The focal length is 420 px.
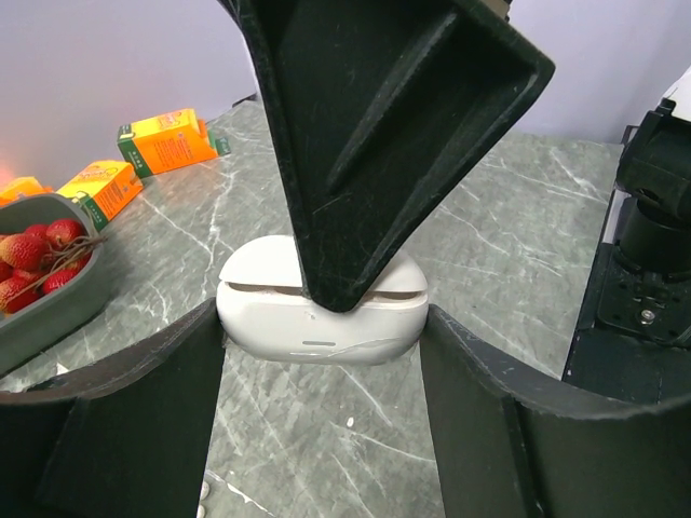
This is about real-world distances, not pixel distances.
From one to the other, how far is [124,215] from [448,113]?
2.045 ft

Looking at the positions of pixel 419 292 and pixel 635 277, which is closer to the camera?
pixel 419 292

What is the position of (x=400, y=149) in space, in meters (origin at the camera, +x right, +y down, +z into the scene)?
(0.013, -0.027, 0.101)

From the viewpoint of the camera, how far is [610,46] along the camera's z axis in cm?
54.5

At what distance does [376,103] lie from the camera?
0.095 meters

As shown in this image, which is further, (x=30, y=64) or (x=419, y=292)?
(x=30, y=64)

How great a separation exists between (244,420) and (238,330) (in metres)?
0.250

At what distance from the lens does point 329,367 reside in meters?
0.374

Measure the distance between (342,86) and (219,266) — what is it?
0.433 meters

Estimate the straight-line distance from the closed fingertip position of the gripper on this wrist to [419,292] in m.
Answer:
0.036

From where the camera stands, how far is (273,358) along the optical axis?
0.133 metres

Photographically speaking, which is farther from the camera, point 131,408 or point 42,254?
point 42,254

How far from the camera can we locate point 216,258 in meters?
0.510

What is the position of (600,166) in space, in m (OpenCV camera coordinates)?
(0.332, -0.123, 0.542)

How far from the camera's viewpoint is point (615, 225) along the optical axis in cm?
45.3

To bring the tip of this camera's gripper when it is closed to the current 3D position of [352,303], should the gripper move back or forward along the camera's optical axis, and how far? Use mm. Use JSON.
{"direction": "back", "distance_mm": 29}

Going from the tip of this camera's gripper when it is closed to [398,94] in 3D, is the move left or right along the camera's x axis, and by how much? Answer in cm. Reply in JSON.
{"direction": "right", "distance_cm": 1.8}

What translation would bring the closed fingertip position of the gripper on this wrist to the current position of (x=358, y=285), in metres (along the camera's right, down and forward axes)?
(0.010, -0.011, -0.033)

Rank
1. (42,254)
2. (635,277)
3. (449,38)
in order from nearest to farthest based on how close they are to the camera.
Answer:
(449,38) < (635,277) < (42,254)

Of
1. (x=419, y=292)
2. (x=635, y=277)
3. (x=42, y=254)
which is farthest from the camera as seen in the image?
(x=42, y=254)

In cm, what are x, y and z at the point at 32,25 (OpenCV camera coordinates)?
(-43.5, -33.0, 58.5)

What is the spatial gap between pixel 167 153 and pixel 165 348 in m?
0.662

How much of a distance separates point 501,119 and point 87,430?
0.320 feet

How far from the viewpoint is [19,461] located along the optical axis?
0.181ft

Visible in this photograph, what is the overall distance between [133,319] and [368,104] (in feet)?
1.436

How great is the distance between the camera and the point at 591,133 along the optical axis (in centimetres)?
62.6

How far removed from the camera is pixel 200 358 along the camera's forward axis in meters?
0.114
